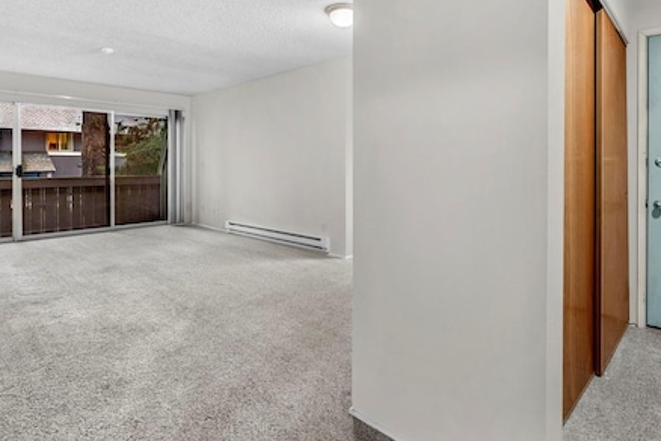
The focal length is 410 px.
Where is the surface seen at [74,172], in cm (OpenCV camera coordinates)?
(-422, -83, 725)

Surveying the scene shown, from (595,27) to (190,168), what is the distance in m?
7.24

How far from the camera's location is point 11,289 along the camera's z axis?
4149mm

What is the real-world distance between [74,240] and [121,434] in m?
5.45

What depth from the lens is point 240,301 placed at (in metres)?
3.66

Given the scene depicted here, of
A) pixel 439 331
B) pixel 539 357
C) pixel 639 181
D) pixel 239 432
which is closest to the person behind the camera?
pixel 539 357

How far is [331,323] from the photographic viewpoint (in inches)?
122

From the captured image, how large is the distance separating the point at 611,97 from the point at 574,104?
87 cm

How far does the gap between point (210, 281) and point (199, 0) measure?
2548 mm

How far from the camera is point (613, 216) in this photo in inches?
93.6

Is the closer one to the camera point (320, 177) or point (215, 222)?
point (320, 177)

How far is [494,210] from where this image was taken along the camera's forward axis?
1399mm

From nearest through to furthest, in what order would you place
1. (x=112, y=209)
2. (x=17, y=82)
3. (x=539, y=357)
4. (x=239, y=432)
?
(x=539, y=357), (x=239, y=432), (x=17, y=82), (x=112, y=209)

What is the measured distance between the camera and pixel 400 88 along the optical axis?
5.39 ft

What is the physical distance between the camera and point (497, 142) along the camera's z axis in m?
1.36

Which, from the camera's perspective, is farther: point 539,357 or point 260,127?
point 260,127

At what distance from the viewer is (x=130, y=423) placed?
2020 mm

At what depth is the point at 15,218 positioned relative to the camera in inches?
256

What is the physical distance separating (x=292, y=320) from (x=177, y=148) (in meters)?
5.70

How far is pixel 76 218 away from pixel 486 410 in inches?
296

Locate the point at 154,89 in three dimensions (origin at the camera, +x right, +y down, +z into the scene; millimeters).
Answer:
(-3013, -2291, 7282)

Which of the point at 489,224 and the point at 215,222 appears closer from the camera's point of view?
the point at 489,224

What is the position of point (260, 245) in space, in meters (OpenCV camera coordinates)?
(-0.97, 0.33, 6.08)
